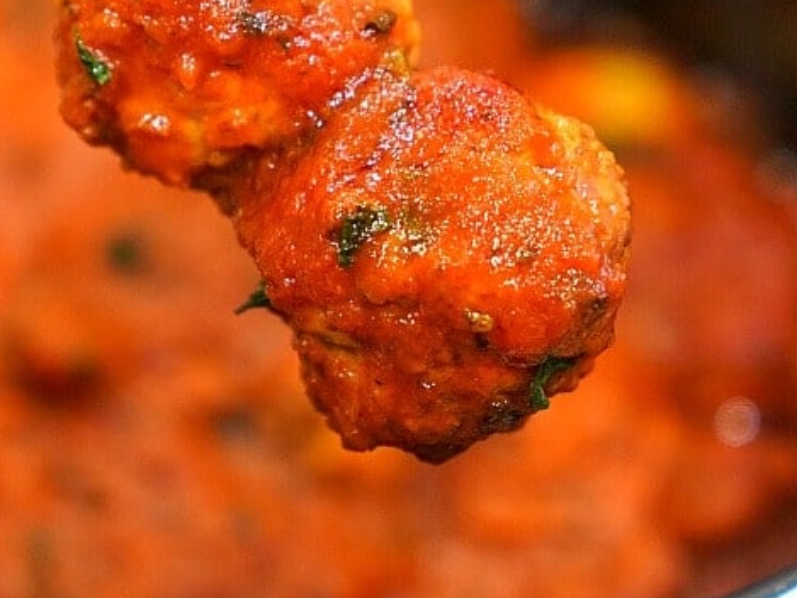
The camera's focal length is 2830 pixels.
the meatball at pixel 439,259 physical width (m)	0.037
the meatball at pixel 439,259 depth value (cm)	27.5
